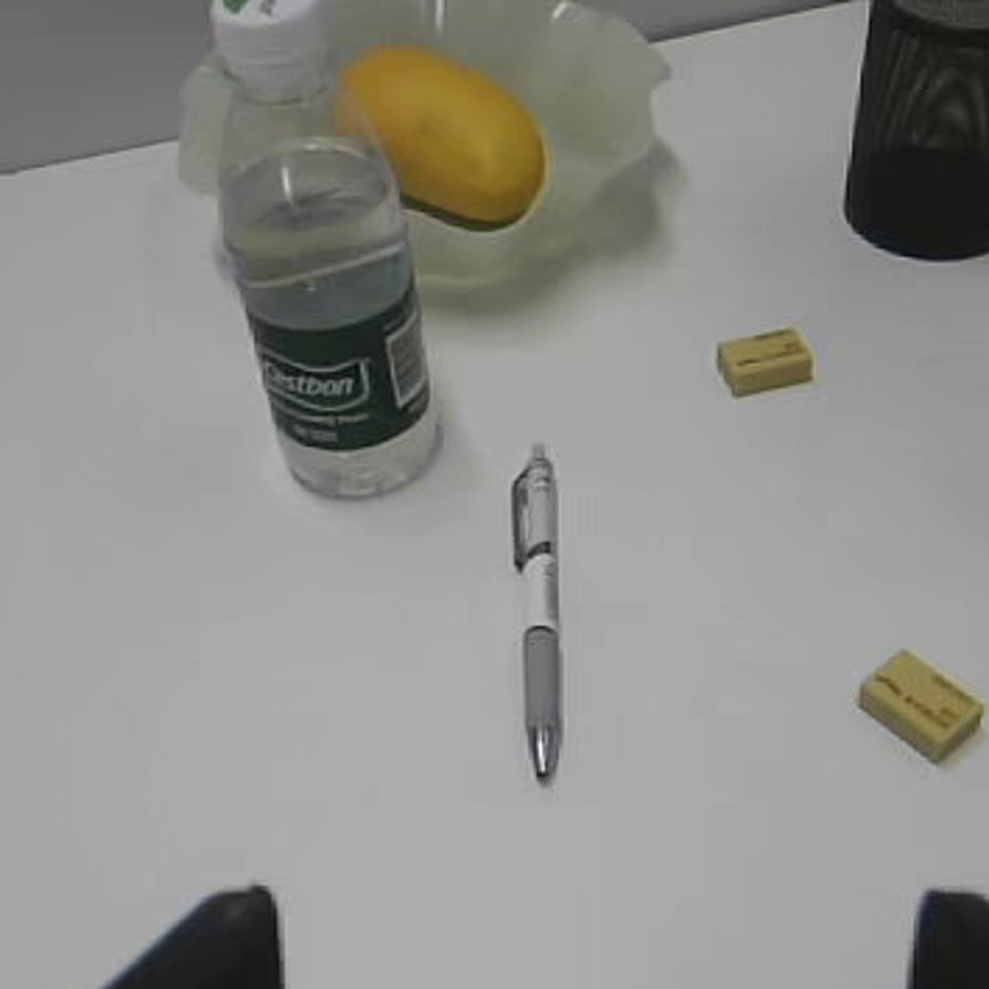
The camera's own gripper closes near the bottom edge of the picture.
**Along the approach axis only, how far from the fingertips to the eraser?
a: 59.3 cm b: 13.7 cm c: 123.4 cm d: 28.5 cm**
d: 28.5 cm

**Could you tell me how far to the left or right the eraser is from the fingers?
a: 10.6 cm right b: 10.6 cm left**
a: 10.6 cm right

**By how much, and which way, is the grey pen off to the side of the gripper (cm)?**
1.2 cm left

